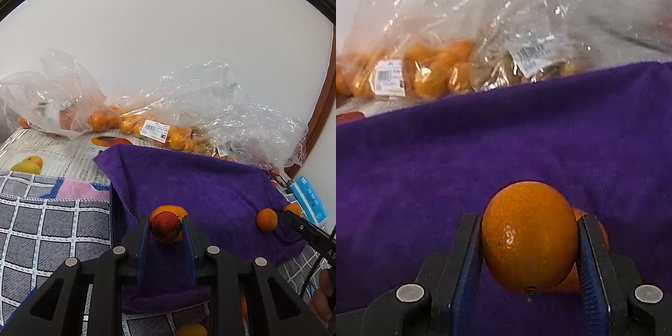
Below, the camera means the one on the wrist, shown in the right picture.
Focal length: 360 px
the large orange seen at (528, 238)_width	30 mm
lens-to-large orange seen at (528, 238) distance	101 mm
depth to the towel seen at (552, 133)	259 mm
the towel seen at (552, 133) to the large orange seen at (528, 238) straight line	162 mm
